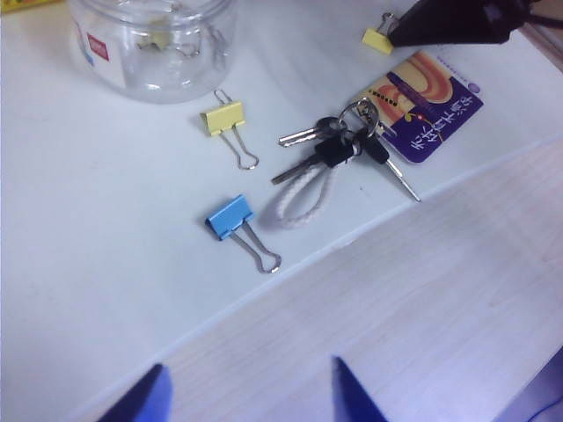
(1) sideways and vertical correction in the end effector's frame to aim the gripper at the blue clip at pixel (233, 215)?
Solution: Left by 24 millimetres and down by 34 millimetres
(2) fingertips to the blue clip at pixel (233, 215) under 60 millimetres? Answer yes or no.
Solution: No
